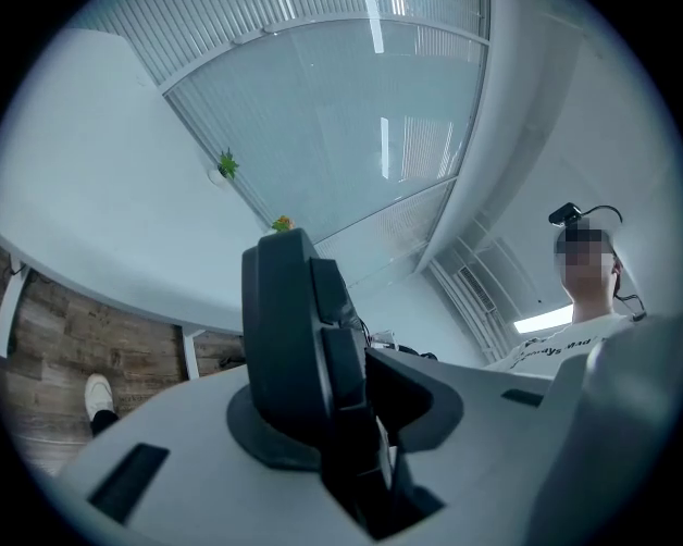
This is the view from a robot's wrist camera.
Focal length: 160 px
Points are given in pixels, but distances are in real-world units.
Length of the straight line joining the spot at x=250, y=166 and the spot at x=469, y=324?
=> around 3.41 metres
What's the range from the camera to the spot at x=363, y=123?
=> around 0.58 metres
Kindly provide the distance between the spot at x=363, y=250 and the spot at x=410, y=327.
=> around 1.93 metres
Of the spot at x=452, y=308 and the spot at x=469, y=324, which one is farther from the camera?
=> the spot at x=452, y=308
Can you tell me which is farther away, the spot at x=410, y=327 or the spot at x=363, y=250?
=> the spot at x=410, y=327
